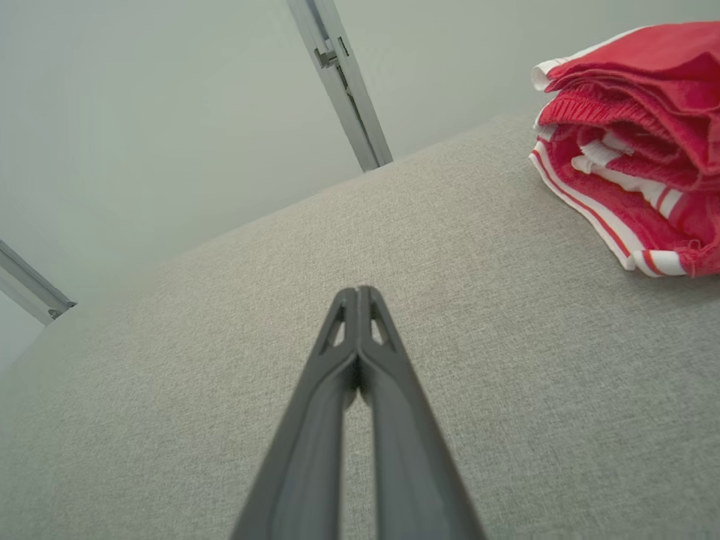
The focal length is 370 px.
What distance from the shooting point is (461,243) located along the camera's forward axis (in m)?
0.287

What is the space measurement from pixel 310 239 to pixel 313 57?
490 mm

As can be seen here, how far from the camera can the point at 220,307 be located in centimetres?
36.2

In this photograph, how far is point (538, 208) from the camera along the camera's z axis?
28.4 cm

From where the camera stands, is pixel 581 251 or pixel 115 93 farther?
pixel 115 93

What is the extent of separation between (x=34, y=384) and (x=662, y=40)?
0.680 meters

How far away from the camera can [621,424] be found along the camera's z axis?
0.169 metres

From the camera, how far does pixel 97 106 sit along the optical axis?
0.745 m

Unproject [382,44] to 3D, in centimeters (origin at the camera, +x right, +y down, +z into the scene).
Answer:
(4.1, -42.3, 68.7)

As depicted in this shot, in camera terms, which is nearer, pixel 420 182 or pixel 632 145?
pixel 632 145

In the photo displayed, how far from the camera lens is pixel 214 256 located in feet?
1.559

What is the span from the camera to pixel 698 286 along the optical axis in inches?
7.70

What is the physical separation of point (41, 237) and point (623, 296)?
1245 mm

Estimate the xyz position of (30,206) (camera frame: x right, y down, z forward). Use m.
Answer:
(-0.840, -0.162, 0.883)

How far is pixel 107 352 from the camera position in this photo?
1.296 feet

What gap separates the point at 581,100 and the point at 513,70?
22.70 inches

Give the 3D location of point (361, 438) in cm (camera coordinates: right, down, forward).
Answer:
(0.1, 9.5, 20.9)

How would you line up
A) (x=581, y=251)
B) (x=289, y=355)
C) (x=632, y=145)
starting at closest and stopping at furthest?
1. (x=632, y=145)
2. (x=581, y=251)
3. (x=289, y=355)

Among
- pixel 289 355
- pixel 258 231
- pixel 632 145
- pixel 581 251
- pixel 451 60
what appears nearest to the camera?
pixel 632 145

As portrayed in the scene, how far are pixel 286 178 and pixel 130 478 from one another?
697mm

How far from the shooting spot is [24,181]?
2.759 ft

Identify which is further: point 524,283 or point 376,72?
point 376,72

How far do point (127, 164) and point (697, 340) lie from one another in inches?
39.12
